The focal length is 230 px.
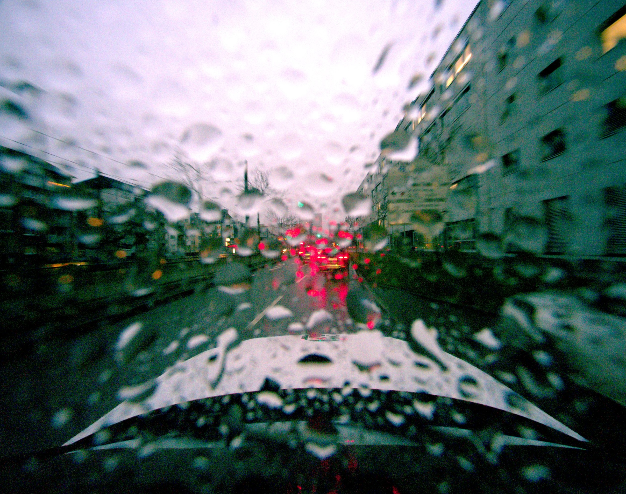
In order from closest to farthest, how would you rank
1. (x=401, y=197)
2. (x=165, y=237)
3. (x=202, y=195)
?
(x=401, y=197) → (x=202, y=195) → (x=165, y=237)

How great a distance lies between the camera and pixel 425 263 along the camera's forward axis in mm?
13420

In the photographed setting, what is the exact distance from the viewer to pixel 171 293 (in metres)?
7.43

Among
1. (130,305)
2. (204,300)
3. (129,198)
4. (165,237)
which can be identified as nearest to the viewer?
(130,305)

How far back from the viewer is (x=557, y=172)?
12.0 meters

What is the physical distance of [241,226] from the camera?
5035cm

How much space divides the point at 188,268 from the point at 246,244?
29.1 ft

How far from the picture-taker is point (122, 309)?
5.61m

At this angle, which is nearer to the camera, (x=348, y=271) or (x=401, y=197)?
(x=401, y=197)

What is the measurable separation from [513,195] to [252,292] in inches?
663

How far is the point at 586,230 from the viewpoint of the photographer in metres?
10.9

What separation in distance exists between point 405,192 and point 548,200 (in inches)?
367

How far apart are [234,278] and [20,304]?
776 cm

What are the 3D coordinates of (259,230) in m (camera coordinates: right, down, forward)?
(-5.89, -1.54, 23.90)

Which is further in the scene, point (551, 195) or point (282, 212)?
point (282, 212)

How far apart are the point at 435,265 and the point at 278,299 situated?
8250mm

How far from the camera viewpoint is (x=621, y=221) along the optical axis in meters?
9.74

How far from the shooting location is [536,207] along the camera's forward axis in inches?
526

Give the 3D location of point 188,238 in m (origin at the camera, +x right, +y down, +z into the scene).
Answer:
(-40.27, -2.19, 72.91)

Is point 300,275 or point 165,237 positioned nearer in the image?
point 300,275

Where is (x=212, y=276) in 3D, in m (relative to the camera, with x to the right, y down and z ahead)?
(-5.11, 1.46, 11.42)

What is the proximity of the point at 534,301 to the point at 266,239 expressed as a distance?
2506 centimetres

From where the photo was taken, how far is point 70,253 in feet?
123
